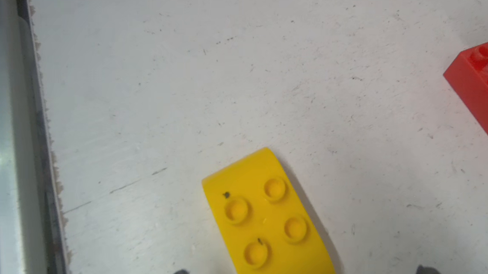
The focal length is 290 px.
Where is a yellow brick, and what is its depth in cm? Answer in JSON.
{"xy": [279, 253], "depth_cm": 10.2}
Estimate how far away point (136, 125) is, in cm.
14.2
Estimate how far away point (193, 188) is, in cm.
12.9
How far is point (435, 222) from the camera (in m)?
0.131
